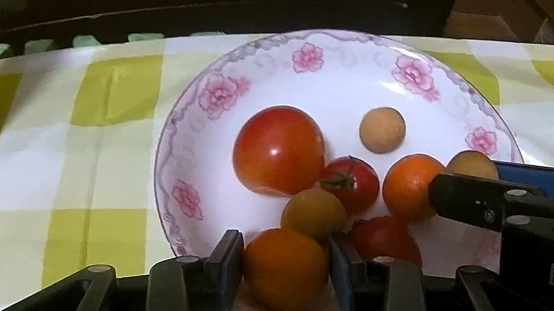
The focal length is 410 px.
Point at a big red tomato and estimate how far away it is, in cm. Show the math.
Position in the image: (280, 145)
Opposite edges: (233, 150), (323, 150)
Apparent size = 323 − 233 = 90 px
Actual size ≈ 4.1 cm
Depth = focal length × actual size / apparent size = 410 × 4.1 / 90 = 18.7 cm
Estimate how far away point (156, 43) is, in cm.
26.7
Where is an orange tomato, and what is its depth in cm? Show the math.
Position in the image: (286, 267)
Opposite edges: (269, 307), (297, 232)
Apparent size = √((297 − 269)² + (307 − 232)²) = 80 px
Actual size ≈ 3.1 cm
Depth = focal length × actual size / apparent size = 410 × 3.1 / 80 = 15.9 cm
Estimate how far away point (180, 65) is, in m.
0.257
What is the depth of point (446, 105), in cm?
22.8
